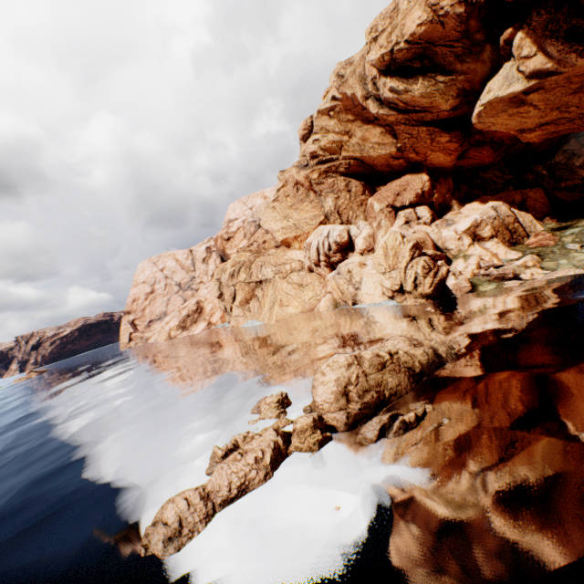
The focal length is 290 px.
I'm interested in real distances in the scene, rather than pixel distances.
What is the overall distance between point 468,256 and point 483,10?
21913 millimetres

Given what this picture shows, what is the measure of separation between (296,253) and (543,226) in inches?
1568

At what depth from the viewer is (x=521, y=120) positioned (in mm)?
28891

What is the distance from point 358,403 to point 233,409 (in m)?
9.13

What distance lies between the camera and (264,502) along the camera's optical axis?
32.6 ft

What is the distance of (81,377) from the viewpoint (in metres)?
54.5

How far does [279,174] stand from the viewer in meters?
60.3

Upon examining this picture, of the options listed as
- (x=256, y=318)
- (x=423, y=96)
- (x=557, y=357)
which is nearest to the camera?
(x=557, y=357)

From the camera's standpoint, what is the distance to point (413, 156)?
41.8m

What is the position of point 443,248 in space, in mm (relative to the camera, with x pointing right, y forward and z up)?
(19008, 36531, 5423)

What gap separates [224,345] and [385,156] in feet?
120

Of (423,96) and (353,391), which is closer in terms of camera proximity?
(353,391)

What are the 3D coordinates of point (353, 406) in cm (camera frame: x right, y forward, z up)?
(277, 1314, -515)

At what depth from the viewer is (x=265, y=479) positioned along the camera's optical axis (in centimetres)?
1093

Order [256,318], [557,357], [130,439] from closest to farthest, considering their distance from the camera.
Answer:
1. [557,357]
2. [130,439]
3. [256,318]

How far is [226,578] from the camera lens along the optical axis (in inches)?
303

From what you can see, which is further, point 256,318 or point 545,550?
point 256,318

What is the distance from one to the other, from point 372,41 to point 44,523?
150ft

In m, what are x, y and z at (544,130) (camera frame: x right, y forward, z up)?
(25.19, 29.16, 16.17)

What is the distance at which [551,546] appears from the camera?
6.26 m

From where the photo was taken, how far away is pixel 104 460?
16906 millimetres

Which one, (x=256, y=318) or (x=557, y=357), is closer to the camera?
(x=557, y=357)

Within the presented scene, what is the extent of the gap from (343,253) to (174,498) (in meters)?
44.9
